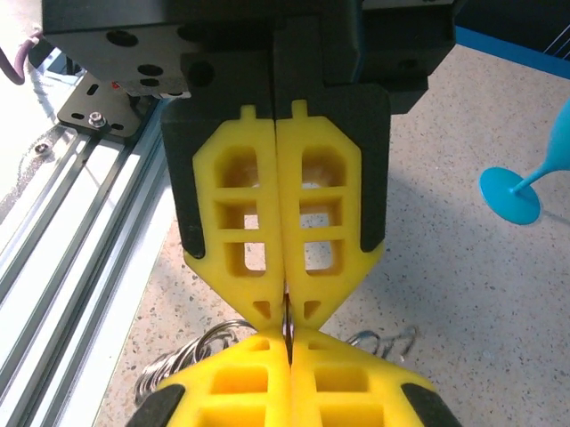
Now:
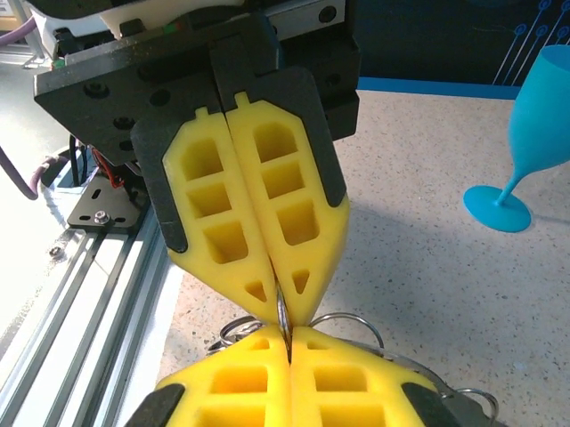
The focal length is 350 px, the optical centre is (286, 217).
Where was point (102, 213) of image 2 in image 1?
[98, 115]
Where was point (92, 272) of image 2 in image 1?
[81, 179]
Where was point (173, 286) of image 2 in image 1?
[166, 213]
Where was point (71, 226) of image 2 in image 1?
[62, 122]
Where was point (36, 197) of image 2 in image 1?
[22, 81]
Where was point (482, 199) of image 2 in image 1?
[498, 183]
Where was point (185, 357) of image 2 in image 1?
[171, 289]
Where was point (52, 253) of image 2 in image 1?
[39, 150]
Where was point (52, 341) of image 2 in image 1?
[33, 247]
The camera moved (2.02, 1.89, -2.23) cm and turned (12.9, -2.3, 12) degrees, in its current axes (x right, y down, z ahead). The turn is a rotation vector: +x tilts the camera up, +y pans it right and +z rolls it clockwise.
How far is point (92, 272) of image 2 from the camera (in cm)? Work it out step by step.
Match in image 1: (81, 179)
Lens distortion: small
Without the rotation = (81, 179) rotated by (-12.9, 2.3, -12) degrees = (101, 299)
Shift in y = 299 - 272 = 27 px
Pixels from centre = 299 - 217 = 82 px
Depth = (focal length · move down - pixels from centre · move ahead) / shift = (350 · 1.89 - 82 · (-2.23)) / 27 = (661.5 - (-182.86)) / 27 = 844.36 / 27 = 31.3 cm
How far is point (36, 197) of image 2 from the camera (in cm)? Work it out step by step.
Match in image 1: (22, 81)
Lens distortion: small
Without the rotation = (22, 81) rotated by (-12.9, 2.3, -12) degrees = (41, 219)
Shift in y = 219 - 197 = 22 px
Pixels from centre = 219 - 217 = 2 px
Depth = (focal length · move down - pixels from centre · move ahead) / shift = (350 · 1.89 - 2 · (-2.23)) / 22 = (661.5 - (-4.46)) / 22 = 665.96 / 22 = 30.3 cm
